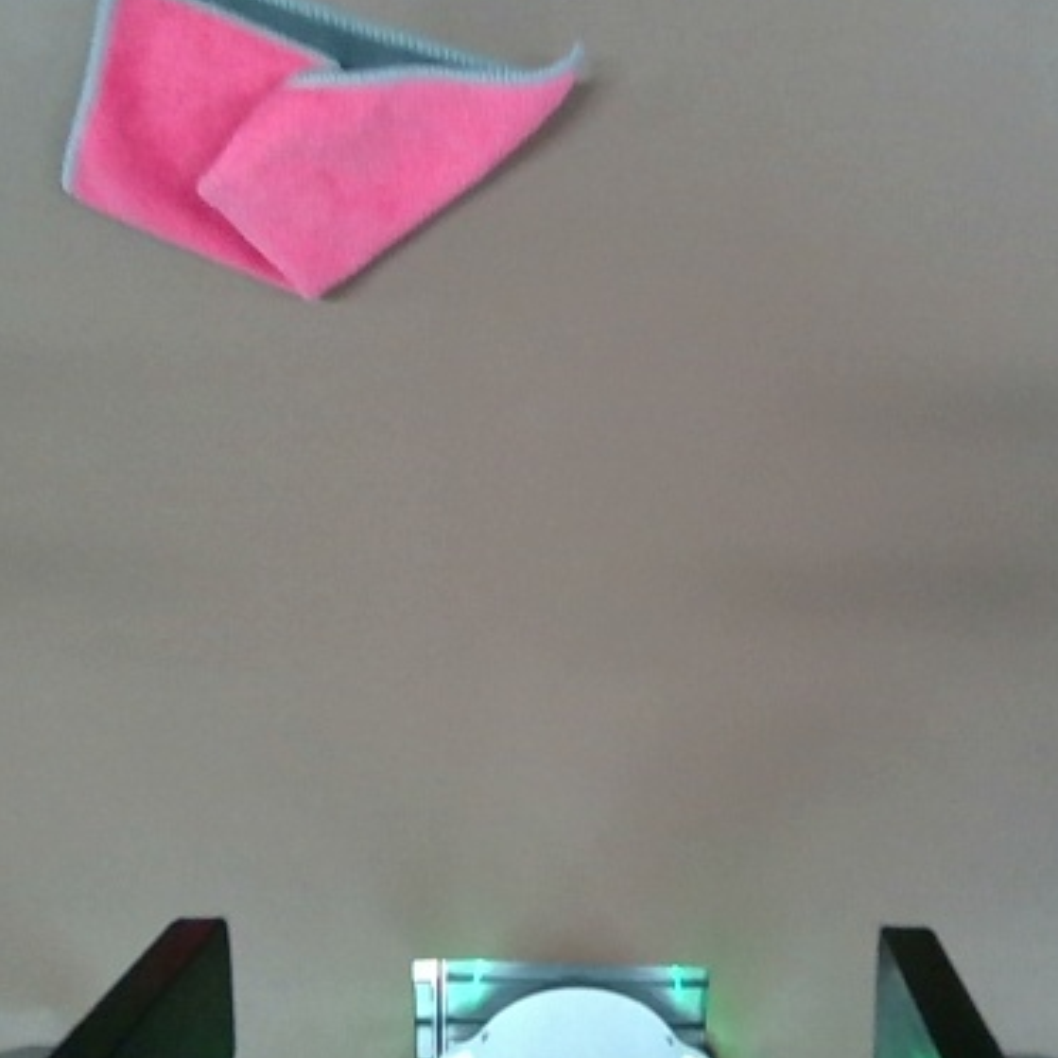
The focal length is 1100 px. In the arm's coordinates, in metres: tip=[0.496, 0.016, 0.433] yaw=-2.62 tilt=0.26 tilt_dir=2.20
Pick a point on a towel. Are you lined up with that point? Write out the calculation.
Towel: pixel (279, 134)
Spot straight below the gripper: (583, 363)
Error right in the picture ≈ -0.129 m
Error up in the picture ≈ 0.113 m
Picture right, in the arm's axes = (cos(yaw), sin(yaw)) = (cos(-2.62), sin(-2.62)) = (-0.867, -0.498)
Picture up, in the arm's axes = (-sin(yaw), cos(yaw)) = (0.498, -0.867)
Move = error right × picture right + error up × picture up = -0.129 × (-0.867, -0.498) + 0.113 × (0.498, -0.867) = (0.168, -0.034) m
Target = tip + move = (0.496, 0.016) + (0.168, -0.034) = (0.664, -0.018) m
Length of the move = √(0.168² + (-0.034)²) = 0.171 m
Lined up (within 0.02 m)? 0.171 ≥ 0.02, so no
